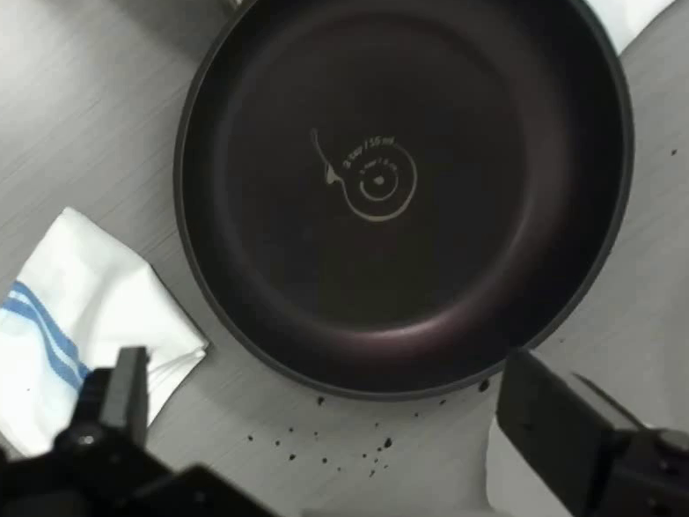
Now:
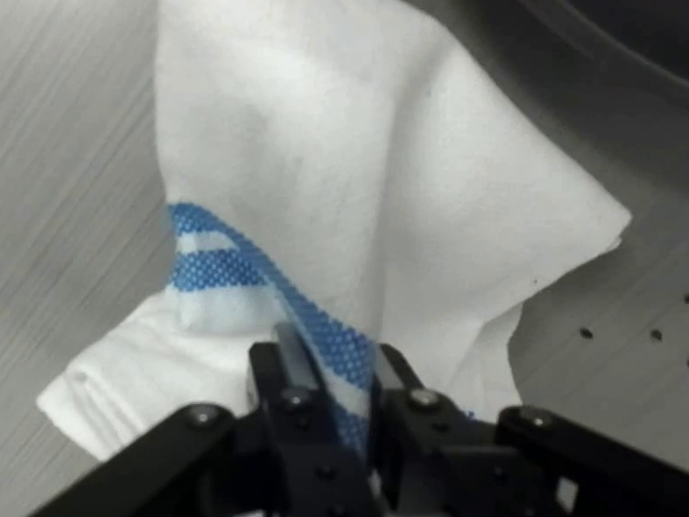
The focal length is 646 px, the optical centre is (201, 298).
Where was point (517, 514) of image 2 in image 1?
on the gripper
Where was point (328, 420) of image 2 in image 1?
on the gripper
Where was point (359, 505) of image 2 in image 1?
on the gripper
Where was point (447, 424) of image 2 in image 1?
on the gripper
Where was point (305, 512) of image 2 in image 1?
on the gripper
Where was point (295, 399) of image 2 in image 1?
on the gripper
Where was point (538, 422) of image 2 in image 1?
on the gripper
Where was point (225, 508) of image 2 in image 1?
on the gripper
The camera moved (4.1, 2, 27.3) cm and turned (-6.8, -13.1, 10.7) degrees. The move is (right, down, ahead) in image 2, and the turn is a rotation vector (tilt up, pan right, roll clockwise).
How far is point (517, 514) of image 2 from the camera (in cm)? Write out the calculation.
Same point in image 1: it moves with the camera, so can't triangulate
Depth ≈ 9.1 cm
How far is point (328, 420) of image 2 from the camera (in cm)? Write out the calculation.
Same point in image 1: it moves with the camera, so can't triangulate
Depth ≈ 12.2 cm
